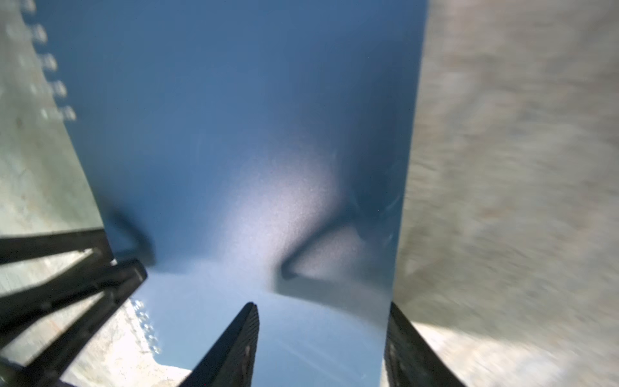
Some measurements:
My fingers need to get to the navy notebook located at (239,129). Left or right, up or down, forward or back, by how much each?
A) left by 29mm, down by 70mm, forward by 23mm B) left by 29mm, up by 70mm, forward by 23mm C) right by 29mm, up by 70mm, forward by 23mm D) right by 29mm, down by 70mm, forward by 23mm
B) left by 29mm, up by 70mm, forward by 23mm

